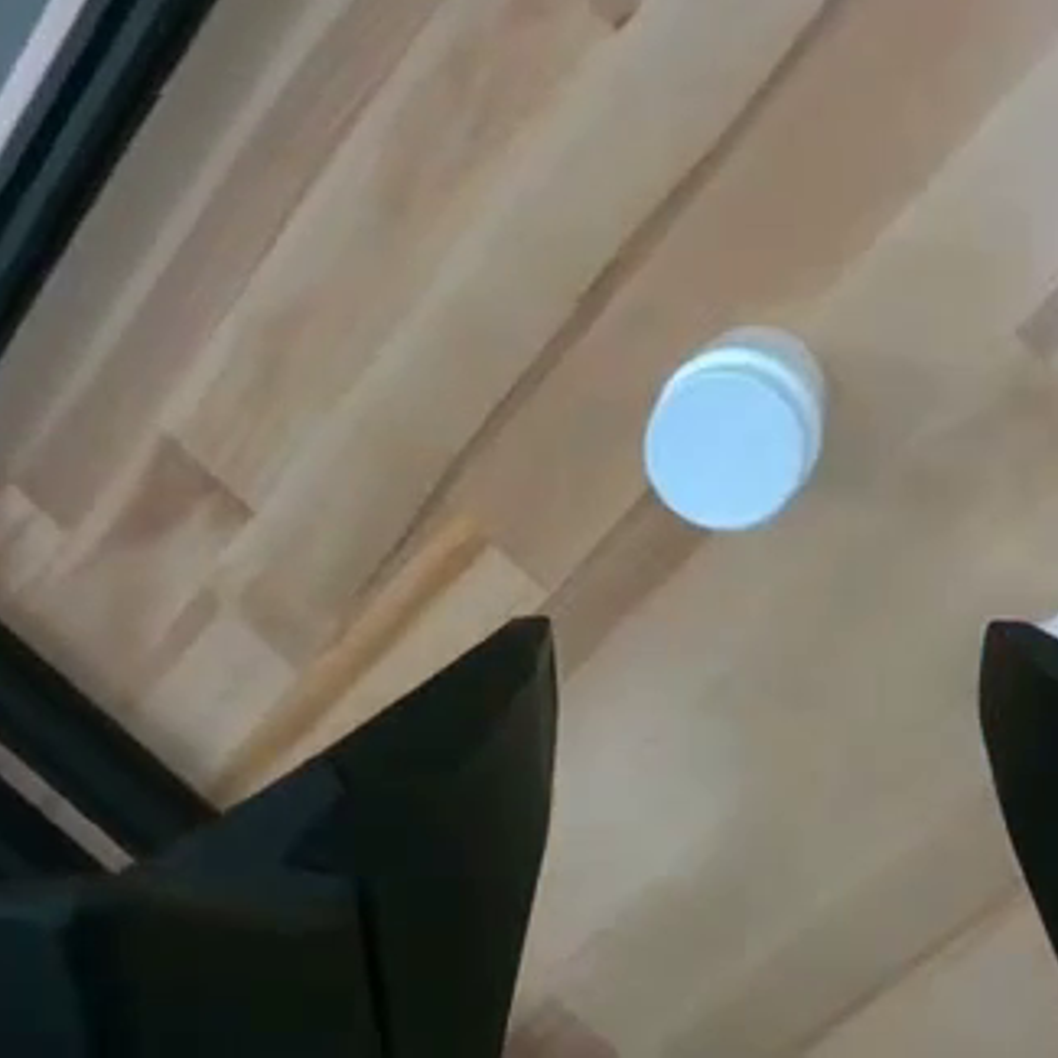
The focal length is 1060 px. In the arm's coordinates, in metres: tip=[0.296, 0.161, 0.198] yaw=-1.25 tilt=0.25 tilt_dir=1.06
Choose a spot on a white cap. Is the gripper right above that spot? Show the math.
White cap: at (743, 395)
Spot straight below the gripper: (834, 431)
Gap right in the picture ≈ -0.017 m
Gap up in the picture ≈ 0.017 m
Picture right, in the arm's axes = (cos(yaw), sin(yaw)) = (cos(-1.25), sin(-1.25)) = (0.315, -0.949)
Picture up, in the arm's axes = (-sin(yaw), cos(yaw)) = (0.949, 0.315)
Move = gap right × picture right + gap up × picture up = -0.017 × (0.315, -0.949) + 0.017 × (0.949, 0.315) = (0.011, 0.021) m
New position = tip + move = (0.296, 0.161) + (0.011, 0.021) = (0.307, 0.182) m
Length of the move = √(0.011² + 0.021²) = 0.024 m
Lined up (within 0.02 m)? 0.024 ≥ 0.02, so no
